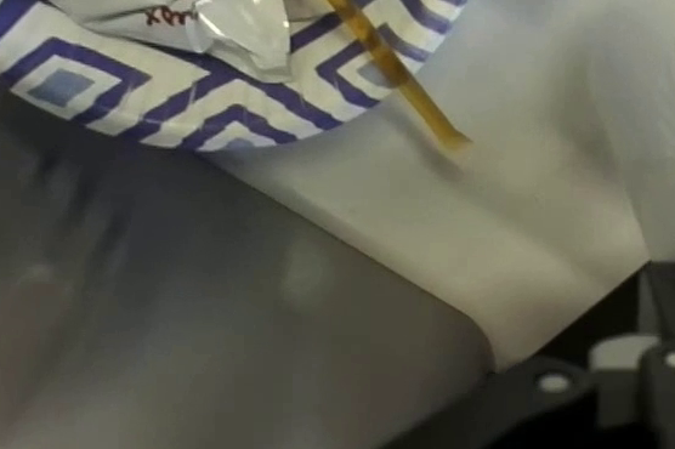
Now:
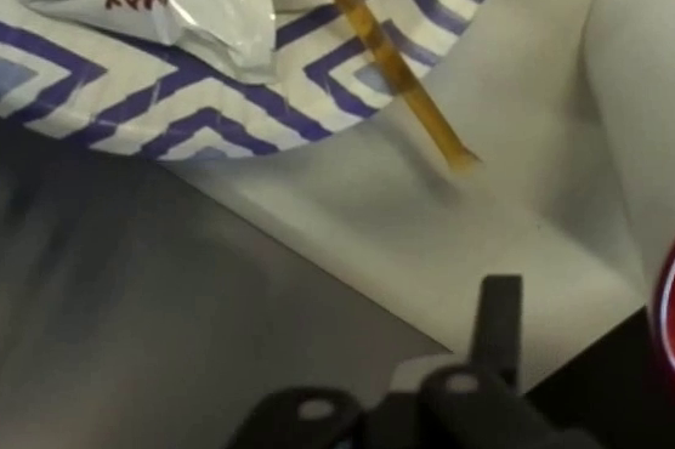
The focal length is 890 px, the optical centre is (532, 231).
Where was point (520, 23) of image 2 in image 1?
[505, 19]
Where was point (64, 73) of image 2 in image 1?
[116, 80]
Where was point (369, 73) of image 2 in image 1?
[370, 69]
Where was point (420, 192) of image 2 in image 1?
[423, 170]
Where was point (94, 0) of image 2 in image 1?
[137, 19]
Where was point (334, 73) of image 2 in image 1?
[341, 71]
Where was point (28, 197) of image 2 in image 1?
[90, 186]
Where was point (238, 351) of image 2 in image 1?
[271, 313]
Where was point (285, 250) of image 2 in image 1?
[312, 227]
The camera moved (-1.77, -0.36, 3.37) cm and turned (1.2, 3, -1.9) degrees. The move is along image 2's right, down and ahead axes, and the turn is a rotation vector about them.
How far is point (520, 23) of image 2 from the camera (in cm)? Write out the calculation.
In image 1: (505, 19)
Lens distortion: small
With the camera's turn undone = (505, 19) rotated by (-1.2, -3, 1.9) degrees = (465, 37)
Parallax in x = 465 − 520 = -55 px
Pixels from centre = 465 − 532 = -67 px
Depth = (focal length × move right − pixels from centre × move ahead) ÷ parallax = (890 × (-1.77) − (-67) × 3.37) ÷ (-55) = (-1575.3 − (-225.79)) ÷ (-55) = -1349.51 ÷ (-55) = 24.5 cm
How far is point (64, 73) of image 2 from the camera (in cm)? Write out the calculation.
In image 1: (116, 80)
Lens distortion: small
With the camera's turn undone = (116, 80) rotated by (-1.2, -3, 1.9) degrees = (64, 81)
Parallax in y = 81 − 73 = 8 px, too small to triangulate
Estimated depth ≈ 20.7 cm
